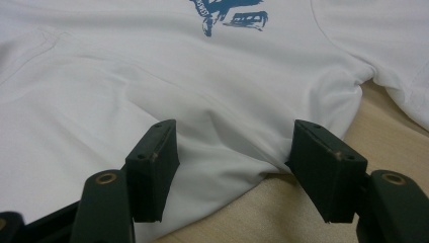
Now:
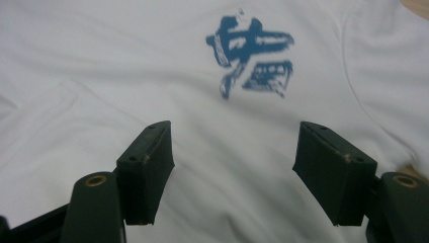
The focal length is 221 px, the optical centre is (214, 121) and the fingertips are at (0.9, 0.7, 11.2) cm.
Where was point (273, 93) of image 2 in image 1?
[253, 29]
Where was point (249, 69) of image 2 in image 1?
[228, 17]
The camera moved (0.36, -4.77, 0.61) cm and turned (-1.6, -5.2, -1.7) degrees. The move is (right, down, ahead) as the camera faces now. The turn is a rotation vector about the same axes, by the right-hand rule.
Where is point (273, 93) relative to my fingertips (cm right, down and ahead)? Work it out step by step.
Match in image 1: (253, 29)
Lens distortion: small
Corrected for the turn = (253, 29) rotated by (1.6, 5.2, 1.7) degrees = (278, 21)
Parallax in y = 21 - 93 = -72 px
Pixels from centre = 21 - 121 = -100 px
Depth = (focal length * move down - pixels from centre * move ahead) / parallax = (221 * (-4.77) - (-100) * 0.61) / (-72) = (-1054.17 - (-61)) / (-72) = -993.17 / (-72) = 13.8 cm
Right of the camera = (x - centre x) * depth / focal length = (273 - 214) * 13.8 / 221 = 3.7 cm
Down from the camera = (y - centre y) * depth / focal length = (93 - 121) * 13.8 / 221 = -1.7 cm
Offset = (right, down, depth) - fingertips = (3.7, -1.7, 13.8) - (0.9, 0.7, 11.2) = (2.8, -2.4, 2.6) cm
Would the fingertips close on that exact spot? no
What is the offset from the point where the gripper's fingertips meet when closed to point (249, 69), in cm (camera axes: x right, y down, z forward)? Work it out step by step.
Match in image 1: (228, 17)
Lens distortion: small
Corrected for the turn = (228, 17) rotated by (1.6, 5.2, 1.7) degrees = (252, 9)
Parallax in y = 9 - 69 = -60 px
Pixels from centre = 9 - 121 = -112 px
Depth = (focal length * move down - pixels from centre * move ahead) / parallax = (221 * (-4.77) - (-112) * 0.61) / (-60) = (-1054.17 - (-68.32)) / (-60) = -985.85 / (-60) = 16.4 cm
Right of the camera = (x - centre x) * depth / focal length = (249 - 214) * 16.4 / 221 = 2.6 cm
Down from the camera = (y - centre y) * depth / focal length = (69 - 121) * 16.4 / 221 = -3.9 cm
Offset = (right, down, depth) - fingertips = (2.6, -3.9, 16.4) - (0.9, 0.7, 11.2) = (1.7, -4.6, 5.2) cm
Would the fingertips close on that exact spot? no
